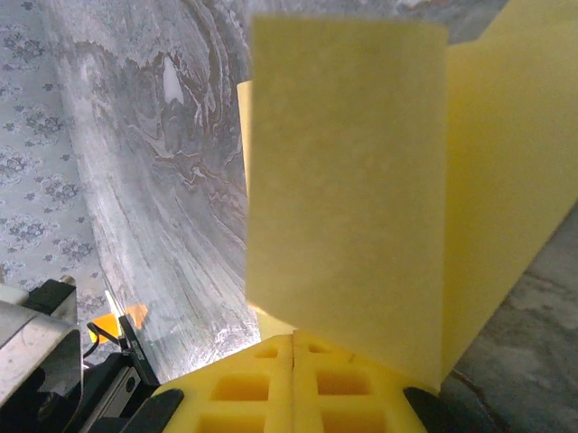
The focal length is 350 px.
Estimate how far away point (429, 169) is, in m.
0.055
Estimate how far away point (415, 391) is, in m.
0.062
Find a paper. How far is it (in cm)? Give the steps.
Pixel: (346, 227)
Endpoints: (342, 346), (351, 21)
Apparent span = √((351 - 342)² + (346 - 21)²) = 325 px
Actual span ≈ 6.4 cm
Depth = focal length · actual span / apparent span = 350 · 6.4 / 325 = 6.9 cm
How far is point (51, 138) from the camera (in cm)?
59.0
